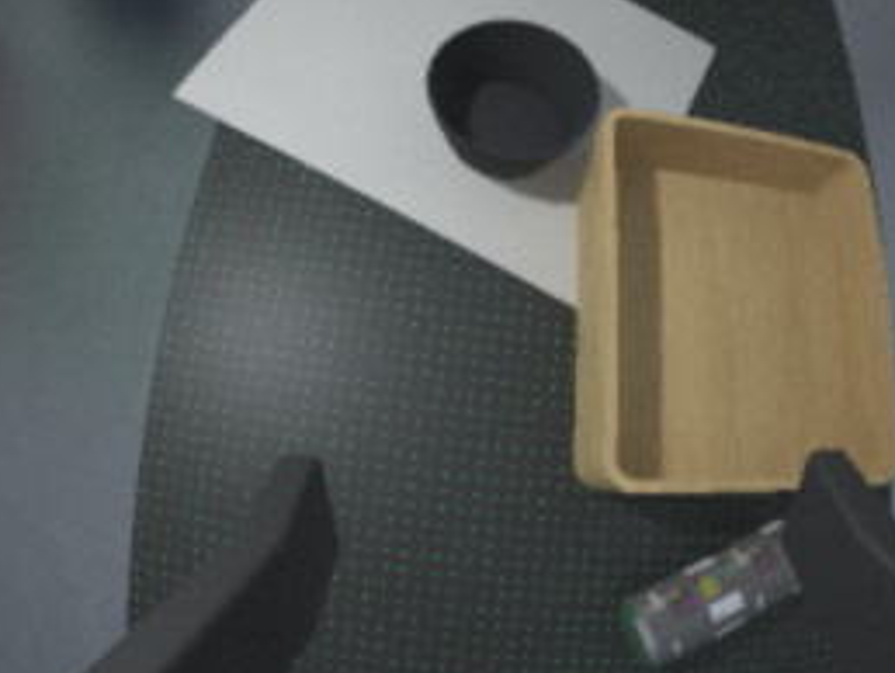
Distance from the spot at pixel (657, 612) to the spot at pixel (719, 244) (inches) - 11.0 in
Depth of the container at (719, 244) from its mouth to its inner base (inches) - 2.7 in
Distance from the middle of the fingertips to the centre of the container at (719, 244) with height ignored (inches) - 8.8 in
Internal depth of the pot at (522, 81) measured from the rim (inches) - 2.4 in
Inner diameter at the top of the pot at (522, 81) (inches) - 4.8 in
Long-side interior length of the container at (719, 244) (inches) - 9.5 in
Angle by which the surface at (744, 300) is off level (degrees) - 0 degrees
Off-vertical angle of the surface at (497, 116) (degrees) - 90 degrees
